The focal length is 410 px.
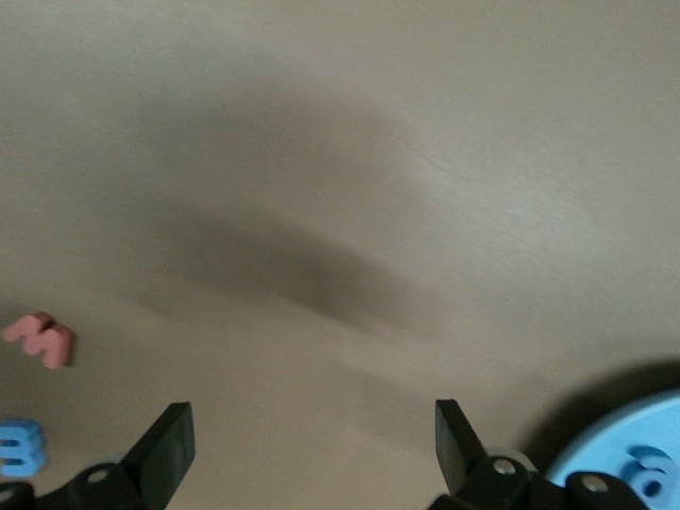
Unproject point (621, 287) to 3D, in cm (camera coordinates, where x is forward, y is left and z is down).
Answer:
(22.0, -15.1, 1.7)

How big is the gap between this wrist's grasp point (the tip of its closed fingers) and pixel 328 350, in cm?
7.4

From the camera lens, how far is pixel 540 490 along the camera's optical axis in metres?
0.100

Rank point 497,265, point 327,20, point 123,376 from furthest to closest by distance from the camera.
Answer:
point 123,376, point 497,265, point 327,20

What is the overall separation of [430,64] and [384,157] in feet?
0.163

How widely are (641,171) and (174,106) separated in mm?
240

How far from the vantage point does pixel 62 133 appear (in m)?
0.217

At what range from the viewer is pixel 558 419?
239 mm

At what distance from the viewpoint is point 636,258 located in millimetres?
216

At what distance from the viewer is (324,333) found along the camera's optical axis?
235mm

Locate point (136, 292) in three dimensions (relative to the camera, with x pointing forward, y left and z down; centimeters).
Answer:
(23.6, 11.9, 2.1)

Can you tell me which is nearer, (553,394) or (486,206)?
(486,206)

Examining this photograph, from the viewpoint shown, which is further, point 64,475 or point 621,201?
point 64,475

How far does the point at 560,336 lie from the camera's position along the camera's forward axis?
0.748 feet

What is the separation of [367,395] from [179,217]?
14.8 cm

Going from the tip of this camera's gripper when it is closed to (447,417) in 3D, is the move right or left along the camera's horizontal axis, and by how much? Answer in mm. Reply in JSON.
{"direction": "right", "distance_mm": 45}

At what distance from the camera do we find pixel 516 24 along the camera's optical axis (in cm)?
19.4

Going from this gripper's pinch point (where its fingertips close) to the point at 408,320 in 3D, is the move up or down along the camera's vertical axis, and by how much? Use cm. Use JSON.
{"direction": "up", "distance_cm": 2.4}

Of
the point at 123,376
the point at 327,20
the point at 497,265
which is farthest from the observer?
the point at 123,376

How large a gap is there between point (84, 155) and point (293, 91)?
0.119 m

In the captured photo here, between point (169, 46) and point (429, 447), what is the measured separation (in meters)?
0.266

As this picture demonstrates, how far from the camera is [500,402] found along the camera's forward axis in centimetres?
23.9

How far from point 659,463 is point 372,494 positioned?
167mm

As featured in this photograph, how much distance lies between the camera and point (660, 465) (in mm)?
233

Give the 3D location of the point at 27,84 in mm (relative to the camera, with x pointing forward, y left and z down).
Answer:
(212, 164, -90)

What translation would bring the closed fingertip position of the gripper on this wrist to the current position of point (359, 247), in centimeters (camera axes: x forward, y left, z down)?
(5.9, -2.0, -6.5)

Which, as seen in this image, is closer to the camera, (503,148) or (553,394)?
(503,148)
